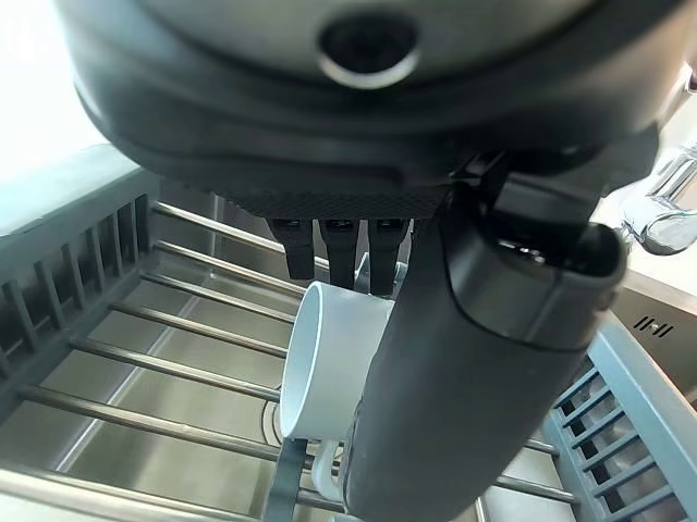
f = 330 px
Operator: What depth does the camera see pixel (582, 266) at? Report lengths in centimeters.
Robot: 6.3
Operator: How far off is pixel (33, 344) from whoever took this picture? Report lengths in centimeters.
Robot: 15.4
Operator: So how far away from us is pixel (435, 240) in this picture? Report lengths in centimeters.
Robot: 7.5
Operator: Roughly how far is pixel (284, 404) from pixel (582, 266) in the actual scene? Report lengths in centimeters.
Robot: 16.4
Operator: Does pixel (435, 206) appear closer to the camera than pixel (664, 86) in this picture?
Robot: no
Operator: Need depth of pixel (479, 293) from the camera. Report lengths in centimeters.
Robot: 6.6
Operator: Where along the depth axis is pixel (284, 404), counting from the camera? Report lengths in centimeters.
Robot: 18.3
